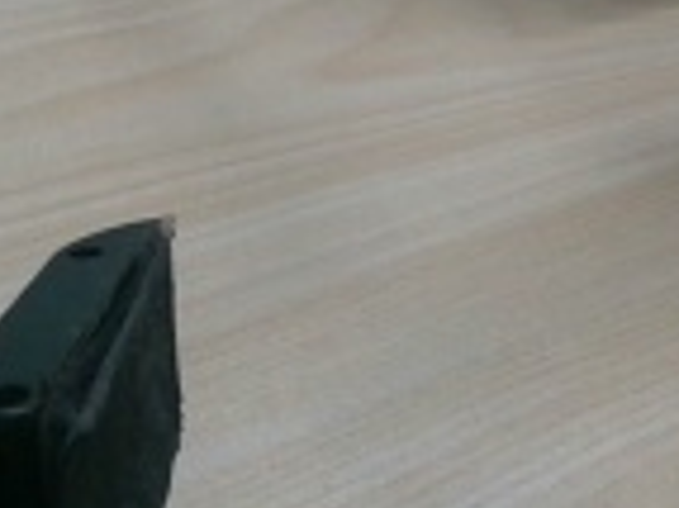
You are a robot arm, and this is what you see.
[request] How far does point (235, 83) lie from the point of view of this shot? Give it in centimetres. A rough figure will do.
[reply] 22
[request] Estimate, in the real 3D scene, the distance from point (534, 163) to point (230, 481). Give it in centimetres. A rough figure will do.
[reply] 10
[request] From where this photo was taken, how far away is point (230, 481)? Give it in centimetres. A rough figure will do.
[reply] 16
[request] Estimate how far from the lens point (648, 16) is. Give it in centimetres. A rough figure will do.
[reply] 27
